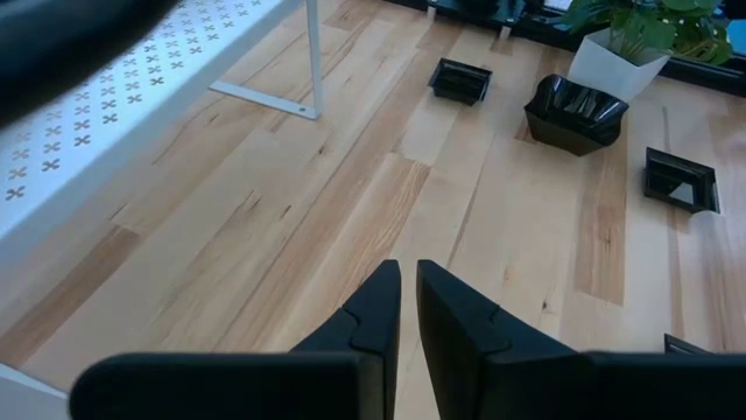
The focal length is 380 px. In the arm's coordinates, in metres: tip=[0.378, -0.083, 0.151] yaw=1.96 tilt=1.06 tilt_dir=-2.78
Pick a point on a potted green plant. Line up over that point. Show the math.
Potted green plant: at (659, 29)
Going straight down, the gripper lands at: (379, 414)
Error right in the image ≈ 0.253 m
Error up in the image ≈ 0.298 m
Image right, in the arm's axes = (cos(yaw), sin(yaw)) = (cos(1.96), sin(1.96)) = (-0.379, 0.925)
Image up, in the arm's axes = (-sin(yaw), cos(yaw)) = (-0.925, -0.379)
Move = error right × image right + error up × image up = 0.253 × (-0.379, 0.925) + 0.298 × (-0.925, -0.379) = (-0.372, 0.121) m
Target = tip + move = (0.378, -0.083) + (-0.372, 0.121) = (0.006, 0.038) m
Length of the move = √((-0.372)² + 0.121²) = 0.391 m
Lined up already (within 0.02 m)? 0.391 ≥ 0.02, so no
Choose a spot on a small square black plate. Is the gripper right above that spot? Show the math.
Small square black plate: at (680, 180)
Going straight down, the gripper lands at: (379, 414)
Error right in the image ≈ 0.290 m
Error up in the image ≈ 0.203 m
Image right, in the arm's axes = (cos(yaw), sin(yaw)) = (cos(1.96), sin(1.96)) = (-0.379, 0.925)
Image up, in the arm's axes = (-sin(yaw), cos(yaw)) = (-0.925, -0.379)
Move = error right × image right + error up × image up = 0.290 × (-0.379, 0.925) + 0.203 × (-0.925, -0.379) = (-0.298, 0.191) m
Target = tip + move = (0.378, -0.083) + (-0.298, 0.191) = (0.080, 0.108) m
Length of the move = √((-0.298)² + 0.191²) = 0.354 m
Lined up (within 0.02 m)? 0.354 ≥ 0.02, so no
